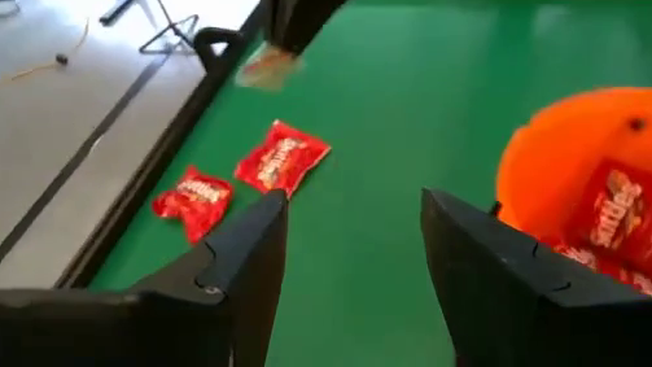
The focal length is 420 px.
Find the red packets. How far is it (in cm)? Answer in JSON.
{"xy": [280, 157], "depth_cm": 44.5}
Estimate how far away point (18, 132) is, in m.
2.089
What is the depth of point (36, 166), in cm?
188.1
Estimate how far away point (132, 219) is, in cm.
44.1
